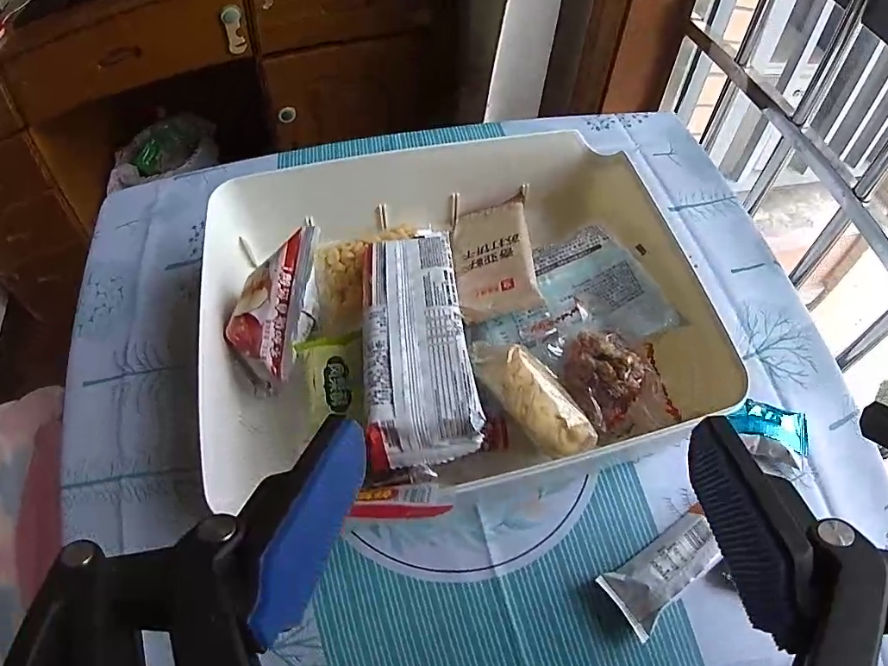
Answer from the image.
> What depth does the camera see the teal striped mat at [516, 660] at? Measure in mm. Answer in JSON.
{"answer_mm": 263}
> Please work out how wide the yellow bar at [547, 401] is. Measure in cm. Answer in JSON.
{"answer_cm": 3.6}
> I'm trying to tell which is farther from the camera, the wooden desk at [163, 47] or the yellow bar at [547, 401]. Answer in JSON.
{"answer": "wooden desk"}
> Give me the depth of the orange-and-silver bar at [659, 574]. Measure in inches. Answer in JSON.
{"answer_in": 11.2}
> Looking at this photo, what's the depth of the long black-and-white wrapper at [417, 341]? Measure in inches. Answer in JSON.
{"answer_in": 11.2}
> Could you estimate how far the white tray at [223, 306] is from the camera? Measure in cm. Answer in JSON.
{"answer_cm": 31.3}
